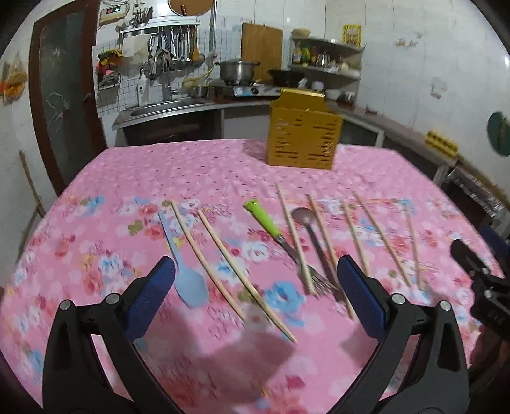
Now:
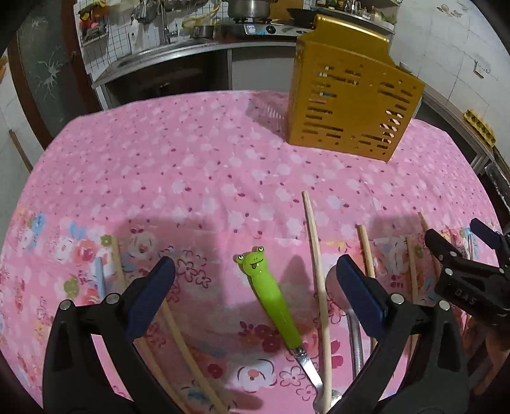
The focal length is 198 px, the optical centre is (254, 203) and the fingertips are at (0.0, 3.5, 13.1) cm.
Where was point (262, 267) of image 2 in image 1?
[256, 204]
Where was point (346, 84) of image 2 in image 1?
[295, 126]
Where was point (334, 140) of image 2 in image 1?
[293, 160]
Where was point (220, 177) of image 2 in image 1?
[231, 177]
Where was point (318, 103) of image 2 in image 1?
[281, 138]
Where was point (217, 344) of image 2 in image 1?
[236, 238]
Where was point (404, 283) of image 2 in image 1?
[342, 219]
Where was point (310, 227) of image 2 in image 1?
[280, 194]
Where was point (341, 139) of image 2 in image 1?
[297, 158]
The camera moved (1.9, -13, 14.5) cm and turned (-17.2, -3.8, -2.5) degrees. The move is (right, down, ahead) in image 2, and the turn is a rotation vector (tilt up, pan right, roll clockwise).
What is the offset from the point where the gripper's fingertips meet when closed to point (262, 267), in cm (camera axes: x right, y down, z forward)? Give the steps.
Match in image 1: (256, 204)
Lens distortion: small
Without the rotation = (256, 204) rotated by (17.2, 3.8, 2.5) degrees = (271, 143)
Parallax in y = 143 - 267 = -124 px
Pixels from centre = 143 - 203 = -60 px
Depth = (focal length * move down - pixels from centre * move ahead) / parallax = (198 * (-13) - (-60) * 14.5) / (-124) = (-2574 - (-870)) / (-124) = -1704 / (-124) = 13.7 cm
Right of the camera: about 0.5 cm
Down from the camera: about 4.6 cm
Offset = (right, down, depth) - fingertips = (0.5, 4.6, 13.7) - (0.0, 3.5, 13.1) = (0.5, 1.1, 0.6) cm
Between the fingers? maybe
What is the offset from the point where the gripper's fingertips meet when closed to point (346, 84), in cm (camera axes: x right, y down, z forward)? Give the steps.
Match in image 1: (295, 126)
Lens distortion: too large to triangulate
Estimated depth: about 15.8 cm
Right of the camera: about 9.3 cm
Down from the camera: about -12.1 cm
Offset = (right, down, depth) - fingertips = (9.3, -12.1, 15.8) - (0.0, 3.5, 13.1) = (9.3, -15.6, 2.7) cm
Between the fingers? no
